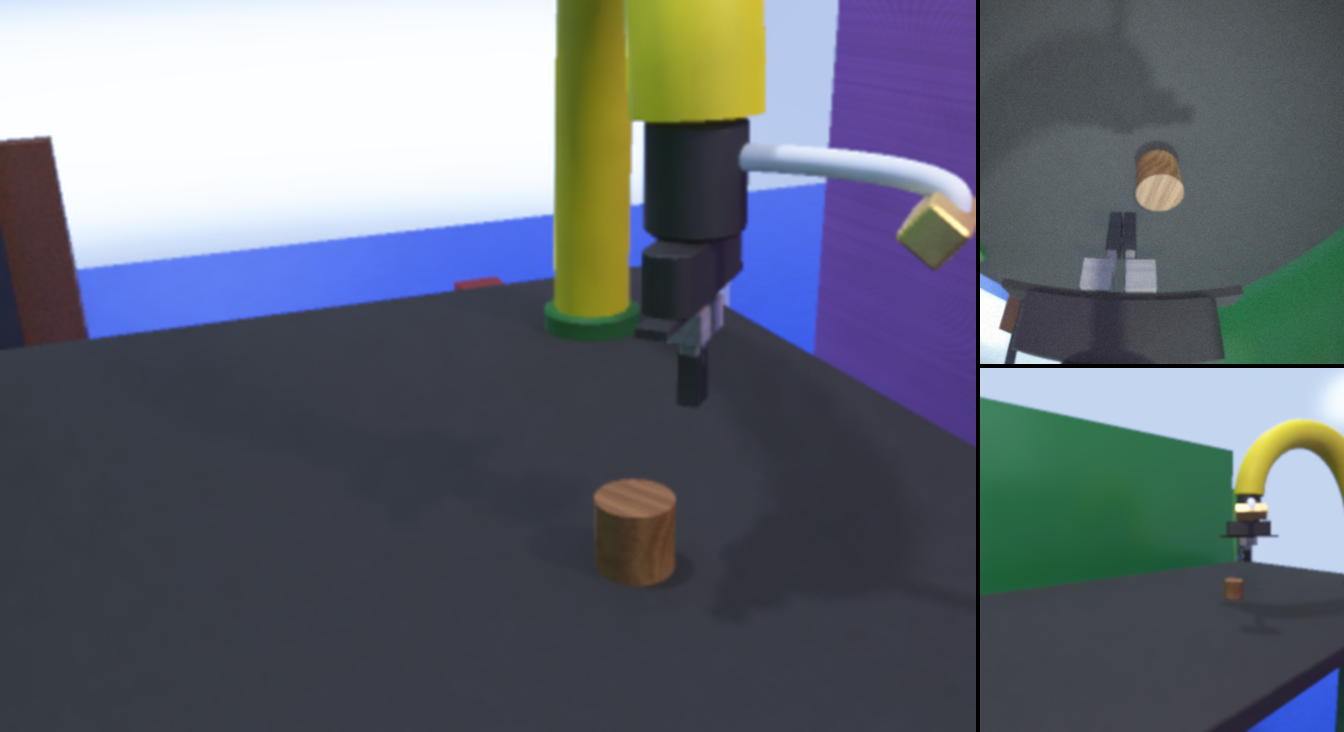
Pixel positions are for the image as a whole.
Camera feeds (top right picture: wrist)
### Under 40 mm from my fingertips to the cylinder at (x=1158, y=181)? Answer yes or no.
No.

